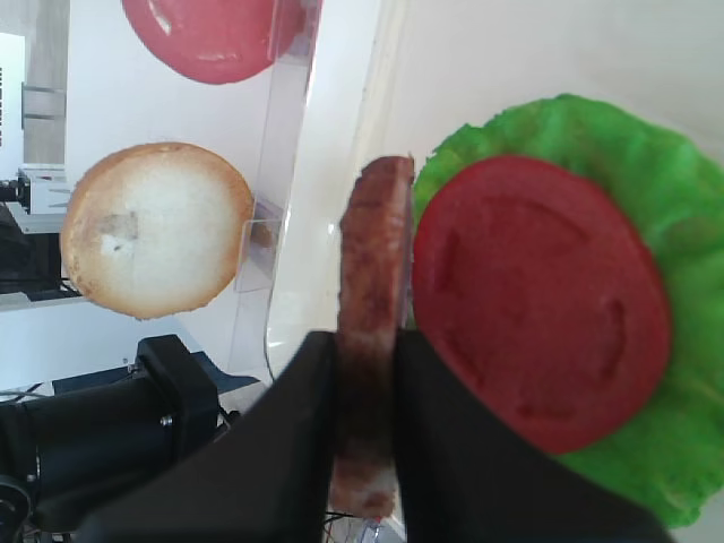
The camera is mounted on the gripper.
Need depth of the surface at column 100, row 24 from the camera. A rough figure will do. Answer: 50 cm
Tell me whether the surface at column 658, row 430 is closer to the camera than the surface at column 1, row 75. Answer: yes
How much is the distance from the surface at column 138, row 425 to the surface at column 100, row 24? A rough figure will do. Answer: 35 cm
